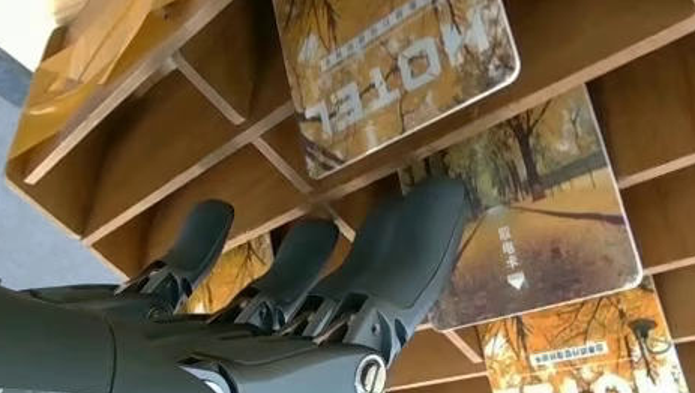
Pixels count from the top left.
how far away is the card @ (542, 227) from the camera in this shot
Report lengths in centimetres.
15.3 cm
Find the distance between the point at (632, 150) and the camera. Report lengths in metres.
0.146 m
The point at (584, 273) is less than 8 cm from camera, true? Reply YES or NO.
NO
